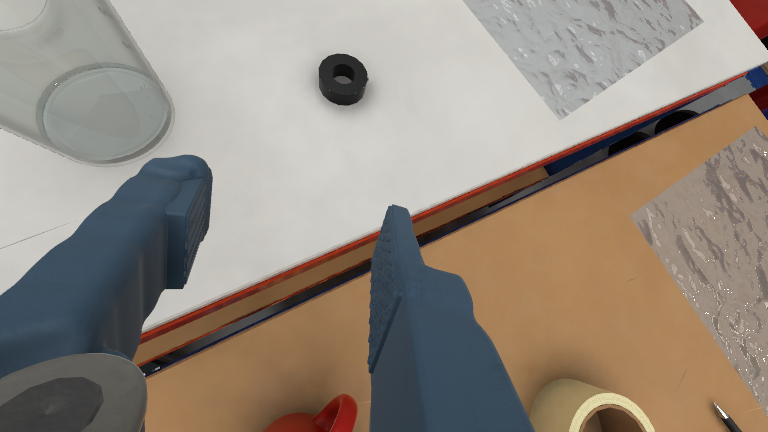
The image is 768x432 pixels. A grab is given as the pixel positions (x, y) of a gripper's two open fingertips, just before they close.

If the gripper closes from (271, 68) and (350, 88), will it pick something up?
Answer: No

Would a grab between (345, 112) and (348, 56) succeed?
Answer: Yes

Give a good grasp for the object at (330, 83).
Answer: [[309, 77], [375, 88]]

